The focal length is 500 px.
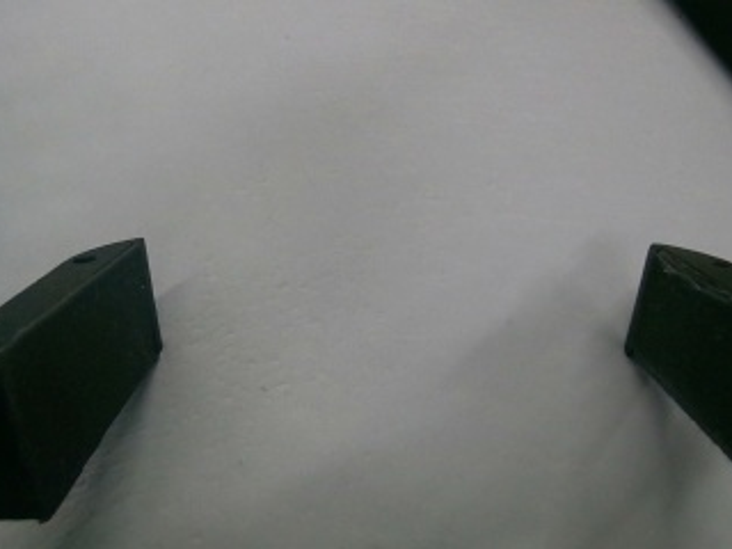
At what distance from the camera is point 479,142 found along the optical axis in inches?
4.73

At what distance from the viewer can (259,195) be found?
11.1 centimetres

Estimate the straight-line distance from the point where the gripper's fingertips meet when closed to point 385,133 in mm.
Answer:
37

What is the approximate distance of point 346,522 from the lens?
3.35 inches

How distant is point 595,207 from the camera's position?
0.115 metres

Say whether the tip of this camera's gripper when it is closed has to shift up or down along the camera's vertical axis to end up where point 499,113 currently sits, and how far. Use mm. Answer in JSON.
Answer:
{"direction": "up", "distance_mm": 42}

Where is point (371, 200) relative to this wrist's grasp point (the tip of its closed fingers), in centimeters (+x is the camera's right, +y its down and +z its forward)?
(-0.8, -1.9, 0.0)

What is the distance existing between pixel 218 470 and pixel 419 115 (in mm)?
91

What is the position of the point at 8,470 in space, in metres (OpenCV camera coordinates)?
(-0.042, 0.023, 0.057)

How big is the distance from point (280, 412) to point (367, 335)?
2.2 cm

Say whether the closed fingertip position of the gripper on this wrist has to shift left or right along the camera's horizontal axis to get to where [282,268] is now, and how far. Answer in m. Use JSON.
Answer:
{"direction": "left", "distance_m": 0.026}

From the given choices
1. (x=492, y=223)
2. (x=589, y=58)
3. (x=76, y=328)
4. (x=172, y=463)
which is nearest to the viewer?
(x=76, y=328)

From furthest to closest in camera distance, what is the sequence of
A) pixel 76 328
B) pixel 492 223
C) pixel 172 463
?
pixel 492 223 > pixel 172 463 > pixel 76 328

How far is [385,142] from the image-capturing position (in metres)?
0.119

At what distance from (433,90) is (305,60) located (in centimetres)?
3.4

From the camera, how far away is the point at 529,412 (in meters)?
0.095

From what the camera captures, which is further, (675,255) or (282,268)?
(282,268)

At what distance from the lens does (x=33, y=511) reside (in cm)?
5.9

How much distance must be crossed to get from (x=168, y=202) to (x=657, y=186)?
11.3cm

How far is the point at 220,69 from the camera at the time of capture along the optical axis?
12.5 centimetres

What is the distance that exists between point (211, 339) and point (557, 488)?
0.070 meters

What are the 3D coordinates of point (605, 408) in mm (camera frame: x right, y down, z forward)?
(46, 26, 96)

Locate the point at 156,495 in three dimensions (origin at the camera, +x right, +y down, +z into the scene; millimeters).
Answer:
(-36, 38, 85)

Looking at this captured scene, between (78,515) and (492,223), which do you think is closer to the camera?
(78,515)

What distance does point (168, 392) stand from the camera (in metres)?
0.093

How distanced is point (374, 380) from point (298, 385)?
0.014 metres

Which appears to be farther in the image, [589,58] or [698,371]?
[589,58]
